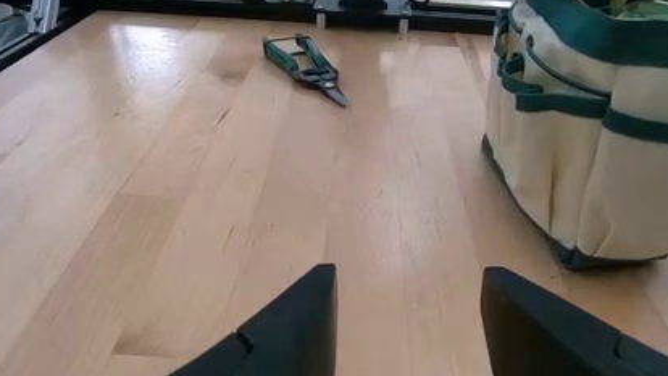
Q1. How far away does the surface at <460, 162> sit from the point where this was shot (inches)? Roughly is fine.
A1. Approx. 16 in

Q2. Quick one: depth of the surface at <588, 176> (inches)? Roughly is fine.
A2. Approx. 11 in

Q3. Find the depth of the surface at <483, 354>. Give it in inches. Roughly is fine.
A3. Approx. 10 in

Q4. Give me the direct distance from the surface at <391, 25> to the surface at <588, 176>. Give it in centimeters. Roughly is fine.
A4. Approx. 47 cm

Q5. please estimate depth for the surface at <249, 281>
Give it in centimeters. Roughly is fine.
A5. Approx. 29 cm

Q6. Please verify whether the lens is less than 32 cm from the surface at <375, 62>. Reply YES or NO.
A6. NO

